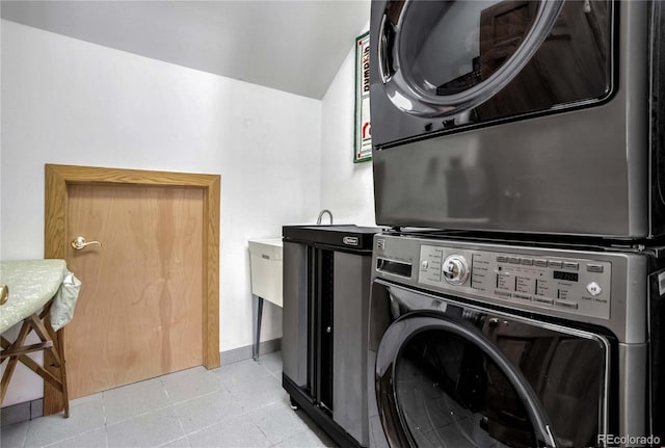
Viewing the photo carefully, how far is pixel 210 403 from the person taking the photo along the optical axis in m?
2.02

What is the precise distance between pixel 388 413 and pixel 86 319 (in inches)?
79.1

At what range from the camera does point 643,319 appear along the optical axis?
1.94 ft

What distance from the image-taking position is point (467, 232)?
1004 mm

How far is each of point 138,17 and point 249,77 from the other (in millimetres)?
773

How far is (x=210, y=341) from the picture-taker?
2.46 m

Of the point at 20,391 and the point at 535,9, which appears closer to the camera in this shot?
the point at 535,9

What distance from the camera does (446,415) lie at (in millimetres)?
962

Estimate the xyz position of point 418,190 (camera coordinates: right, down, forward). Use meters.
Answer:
(0.26, -0.10, 1.02)

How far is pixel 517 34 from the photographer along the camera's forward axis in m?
0.75

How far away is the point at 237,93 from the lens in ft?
8.24

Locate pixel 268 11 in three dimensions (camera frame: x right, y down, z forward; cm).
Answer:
(-41, -137, 215)

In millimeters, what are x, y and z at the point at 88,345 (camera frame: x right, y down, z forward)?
(-1540, 768, 2107)

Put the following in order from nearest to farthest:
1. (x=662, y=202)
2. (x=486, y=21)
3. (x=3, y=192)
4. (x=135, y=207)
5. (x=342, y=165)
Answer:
(x=662, y=202), (x=486, y=21), (x=3, y=192), (x=135, y=207), (x=342, y=165)

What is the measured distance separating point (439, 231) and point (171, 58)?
82.8 inches

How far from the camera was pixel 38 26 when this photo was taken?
1825 millimetres

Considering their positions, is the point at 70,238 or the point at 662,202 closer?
the point at 662,202

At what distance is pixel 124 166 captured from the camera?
6.89ft

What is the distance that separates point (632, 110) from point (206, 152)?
7.60ft

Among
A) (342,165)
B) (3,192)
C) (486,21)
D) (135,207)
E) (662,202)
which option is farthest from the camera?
(342,165)

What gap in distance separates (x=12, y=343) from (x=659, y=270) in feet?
8.35

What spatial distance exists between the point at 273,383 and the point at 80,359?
3.99 feet

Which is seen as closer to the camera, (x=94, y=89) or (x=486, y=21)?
(x=486, y=21)
